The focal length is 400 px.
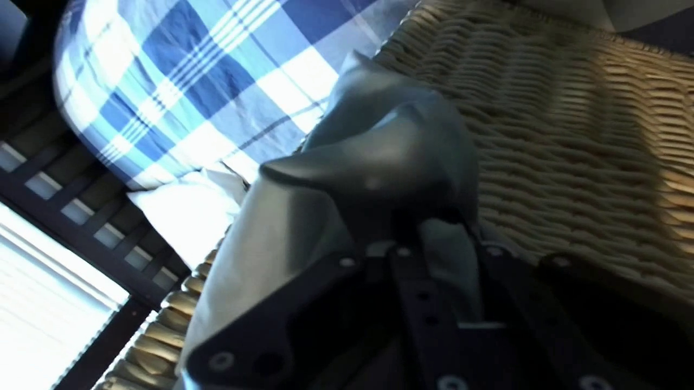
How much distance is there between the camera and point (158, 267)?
128.7 cm

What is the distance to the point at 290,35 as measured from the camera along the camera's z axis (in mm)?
544

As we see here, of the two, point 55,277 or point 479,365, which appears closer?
point 479,365

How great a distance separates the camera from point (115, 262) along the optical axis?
46.73 inches

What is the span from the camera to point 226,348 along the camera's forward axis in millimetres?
87

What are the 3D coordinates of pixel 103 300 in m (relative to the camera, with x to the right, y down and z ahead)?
(-0.728, 0.309, 1.180)

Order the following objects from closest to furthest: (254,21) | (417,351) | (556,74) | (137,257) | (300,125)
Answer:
(417,351) → (556,74) → (254,21) → (300,125) → (137,257)

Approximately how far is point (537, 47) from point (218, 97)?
523 mm

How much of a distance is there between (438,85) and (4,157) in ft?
4.041

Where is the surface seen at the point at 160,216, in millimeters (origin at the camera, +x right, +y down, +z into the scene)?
(-528, 58, 1117)

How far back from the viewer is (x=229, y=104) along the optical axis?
704mm

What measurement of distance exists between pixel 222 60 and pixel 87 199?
2.680 ft

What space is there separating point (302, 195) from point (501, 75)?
0.276 metres

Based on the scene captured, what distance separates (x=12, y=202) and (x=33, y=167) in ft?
0.354

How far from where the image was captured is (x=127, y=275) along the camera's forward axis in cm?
120.4

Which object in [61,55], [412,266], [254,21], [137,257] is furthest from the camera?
[137,257]

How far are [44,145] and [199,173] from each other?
0.564 m

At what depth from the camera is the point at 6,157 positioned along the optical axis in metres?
1.061

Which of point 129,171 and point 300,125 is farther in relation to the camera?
point 129,171

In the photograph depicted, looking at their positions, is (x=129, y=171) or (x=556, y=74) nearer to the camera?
(x=556, y=74)

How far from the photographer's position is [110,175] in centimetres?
122.4

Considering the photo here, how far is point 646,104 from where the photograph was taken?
0.348 meters

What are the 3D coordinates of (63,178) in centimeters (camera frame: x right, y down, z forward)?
(-81.9, -5.1, 114.1)
